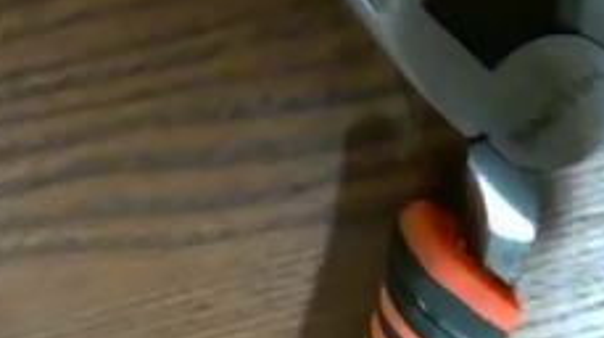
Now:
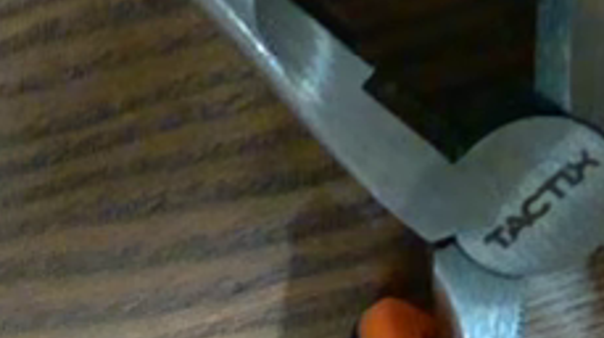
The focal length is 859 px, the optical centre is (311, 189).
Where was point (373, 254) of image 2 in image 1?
[411, 164]
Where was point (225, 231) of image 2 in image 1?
[291, 137]
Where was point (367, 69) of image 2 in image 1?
out of view
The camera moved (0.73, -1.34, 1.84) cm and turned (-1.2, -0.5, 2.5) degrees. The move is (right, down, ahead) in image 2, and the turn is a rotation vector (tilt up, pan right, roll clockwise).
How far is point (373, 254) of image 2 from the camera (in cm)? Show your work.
Match in image 1: (411, 164)
Lens distortion: small
Without the rotation = (411, 164) rotated by (1.2, 0.5, -2.5) degrees = (417, 141)
Shift in y = 141 - 254 = -113 px
Pixels from centre = 141 - 189 = -48 px
Depth = (focal length * move down - pixels from centre * move ahead) / shift = (859 * (-1.34) - (-48) * 1.84) / (-113) = (-1151.06 - (-88.32)) / (-113) = -1062.74 / (-113) = 9.4 cm
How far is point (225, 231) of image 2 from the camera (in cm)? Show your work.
Match in image 1: (291, 137)
Lens distortion: small
Without the rotation = (291, 137) rotated by (1.2, 0.5, -2.5) degrees = (296, 120)
Shift in y = 120 - 231 = -111 px
Pixels from centre = 120 - 189 = -69 px
Depth = (focal length * move down - pixels from centre * move ahead) / shift = (859 * (-1.34) - (-69) * 1.84) / (-111) = (-1151.06 - (-126.96)) / (-111) = -1024.1 / (-111) = 9.2 cm
